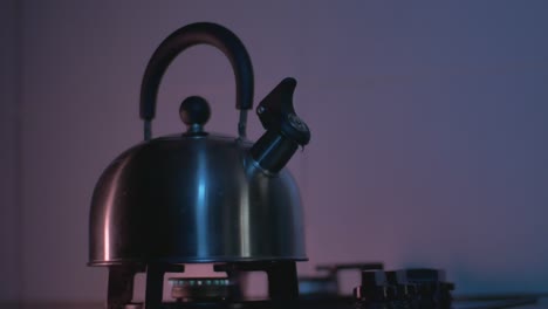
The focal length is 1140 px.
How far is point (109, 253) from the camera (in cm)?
106.5
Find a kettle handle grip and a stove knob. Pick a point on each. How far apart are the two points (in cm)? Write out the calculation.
Kettle handle grip: at (182, 45), depth ≈ 116.0 cm
Stove knob: at (374, 288), depth ≈ 104.2 cm
Offset in the image plane ≈ 29.9 cm
Depth offset = 116.0 − 104.2 = 11.8 cm
Distance = √(offset in the image plane² + depth offset²) = √(29.9² + 11.8²) = 32.1 cm
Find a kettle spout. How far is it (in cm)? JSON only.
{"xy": [279, 129], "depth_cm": 105.8}
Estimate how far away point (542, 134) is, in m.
1.32
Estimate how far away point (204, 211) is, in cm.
103.6
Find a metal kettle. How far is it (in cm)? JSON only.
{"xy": [204, 177], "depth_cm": 105.3}
